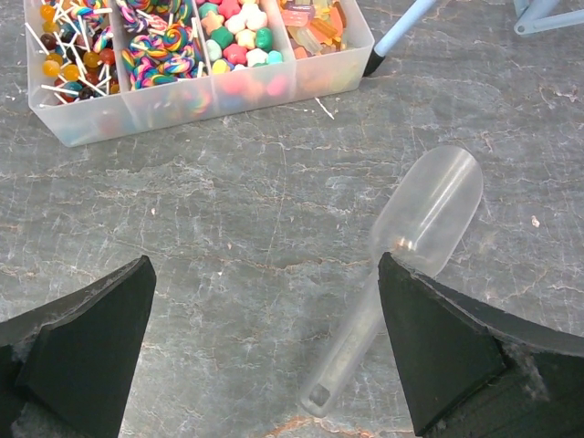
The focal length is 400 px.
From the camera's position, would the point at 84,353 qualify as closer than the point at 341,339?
Yes

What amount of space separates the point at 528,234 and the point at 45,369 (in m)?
0.38

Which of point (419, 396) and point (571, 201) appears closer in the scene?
point (419, 396)

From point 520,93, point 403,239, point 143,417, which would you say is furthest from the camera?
point 520,93

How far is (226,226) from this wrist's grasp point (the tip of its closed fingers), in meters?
0.19

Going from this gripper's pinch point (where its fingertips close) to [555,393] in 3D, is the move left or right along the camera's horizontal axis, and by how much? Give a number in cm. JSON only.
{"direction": "right", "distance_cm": 4.9}

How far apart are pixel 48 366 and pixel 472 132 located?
0.40 metres

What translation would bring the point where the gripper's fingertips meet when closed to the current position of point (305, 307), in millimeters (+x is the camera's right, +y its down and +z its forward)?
(20, 52, 164)

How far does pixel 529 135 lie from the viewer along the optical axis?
388mm

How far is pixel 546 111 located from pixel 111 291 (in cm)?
43.8

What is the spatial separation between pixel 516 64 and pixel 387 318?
0.39 metres

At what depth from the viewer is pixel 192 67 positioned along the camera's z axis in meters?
0.36

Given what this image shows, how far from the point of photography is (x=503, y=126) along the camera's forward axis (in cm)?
39.0

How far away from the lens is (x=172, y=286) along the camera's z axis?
311mm

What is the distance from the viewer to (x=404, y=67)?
0.41 metres

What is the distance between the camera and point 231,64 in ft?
1.20

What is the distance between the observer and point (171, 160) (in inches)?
13.79

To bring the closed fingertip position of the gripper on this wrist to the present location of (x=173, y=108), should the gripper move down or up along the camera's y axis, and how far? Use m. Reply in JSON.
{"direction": "up", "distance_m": 0.114}

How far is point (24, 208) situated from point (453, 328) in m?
0.35

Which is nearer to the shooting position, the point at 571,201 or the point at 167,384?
the point at 167,384

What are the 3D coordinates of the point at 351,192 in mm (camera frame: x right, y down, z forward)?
(52, -24, 353)

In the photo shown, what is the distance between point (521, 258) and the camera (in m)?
0.34

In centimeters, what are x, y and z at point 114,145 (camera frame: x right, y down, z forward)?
(-16.2, -6.7, 35.1)

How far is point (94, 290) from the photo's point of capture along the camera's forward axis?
103mm

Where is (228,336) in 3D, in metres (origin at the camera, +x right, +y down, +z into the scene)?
(-0.049, 0.090, 0.301)

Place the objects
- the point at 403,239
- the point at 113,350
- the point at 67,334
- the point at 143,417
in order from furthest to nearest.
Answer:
the point at 403,239 → the point at 143,417 → the point at 113,350 → the point at 67,334

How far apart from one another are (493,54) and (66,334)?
469 millimetres
